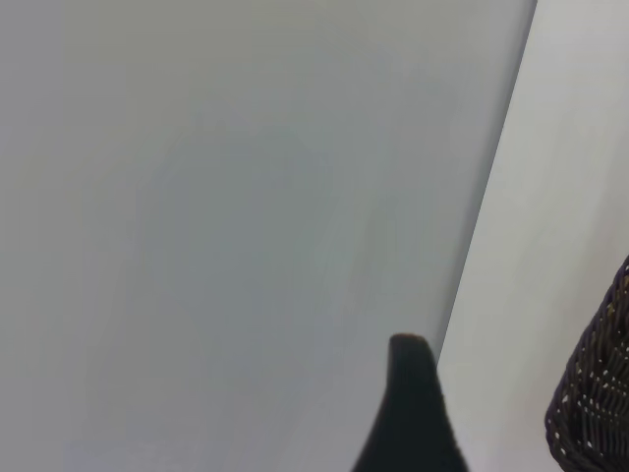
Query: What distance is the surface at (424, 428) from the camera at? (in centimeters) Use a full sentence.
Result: The range from the camera to the surface at (424, 428) is 9.1 cm.
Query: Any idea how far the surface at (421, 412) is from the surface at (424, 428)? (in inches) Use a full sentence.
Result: The vector from the surface at (421, 412) to the surface at (424, 428) has a length of 0.2 in.
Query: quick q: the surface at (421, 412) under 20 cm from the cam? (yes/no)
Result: yes
